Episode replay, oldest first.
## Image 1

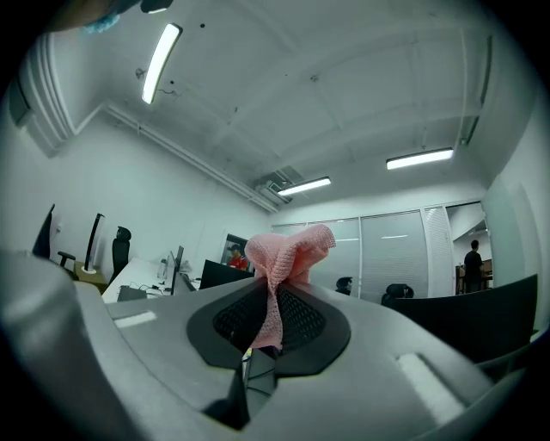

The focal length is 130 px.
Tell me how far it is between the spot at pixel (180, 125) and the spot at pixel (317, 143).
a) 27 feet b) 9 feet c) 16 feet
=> b
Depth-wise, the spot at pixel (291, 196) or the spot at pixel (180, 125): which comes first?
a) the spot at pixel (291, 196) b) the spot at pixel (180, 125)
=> b
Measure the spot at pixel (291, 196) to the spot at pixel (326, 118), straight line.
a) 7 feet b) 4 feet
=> a
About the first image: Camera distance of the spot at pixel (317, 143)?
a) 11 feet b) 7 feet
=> b
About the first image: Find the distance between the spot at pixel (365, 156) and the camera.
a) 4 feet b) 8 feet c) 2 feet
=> b
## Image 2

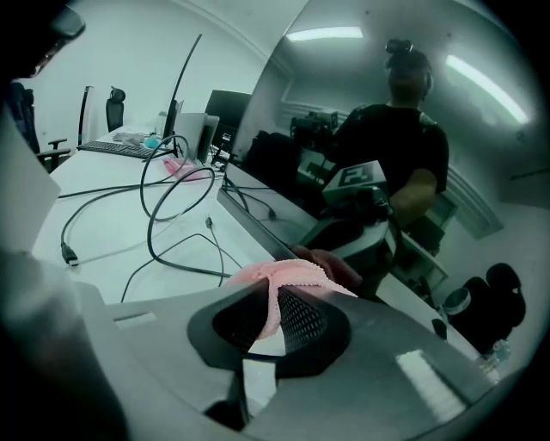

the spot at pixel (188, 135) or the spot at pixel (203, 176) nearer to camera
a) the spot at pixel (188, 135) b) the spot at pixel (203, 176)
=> b
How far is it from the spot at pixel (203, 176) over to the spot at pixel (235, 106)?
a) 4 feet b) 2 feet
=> b
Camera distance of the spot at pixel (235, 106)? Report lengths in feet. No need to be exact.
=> 2 feet
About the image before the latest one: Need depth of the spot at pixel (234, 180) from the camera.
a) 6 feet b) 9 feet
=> b
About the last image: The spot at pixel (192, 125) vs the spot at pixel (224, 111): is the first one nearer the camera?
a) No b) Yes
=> b
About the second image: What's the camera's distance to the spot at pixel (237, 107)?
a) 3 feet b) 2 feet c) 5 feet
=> b
